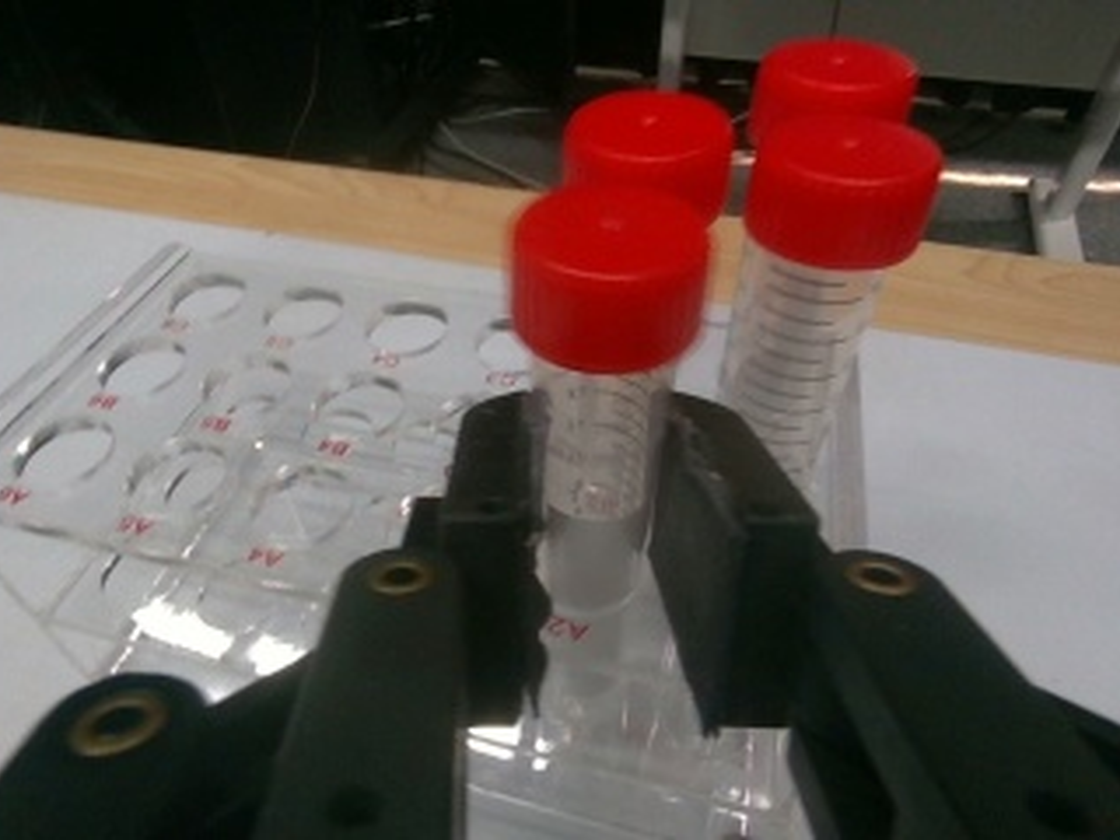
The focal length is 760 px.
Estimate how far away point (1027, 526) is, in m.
0.200
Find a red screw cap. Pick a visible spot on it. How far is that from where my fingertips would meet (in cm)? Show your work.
Where the fingertips would meet: at (580, 462), depth: about 11.2 cm
Red screw cap: at (649, 138), depth: about 7.7 cm
Ahead = object depth - fingertip depth = 7.7 - 11.2 = -3.5 cm
Right of the fingertips: about 0.4 cm
Down from the fingertips: about -3.5 cm
Straight-line distance = sqrt(ahead^2 + right^2 + down^2) = sqrt((-3.5)^2 + 0.4^2 + (-3.5)^2) = 5.0 cm
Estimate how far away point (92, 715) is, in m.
0.057
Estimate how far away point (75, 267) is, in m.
0.310
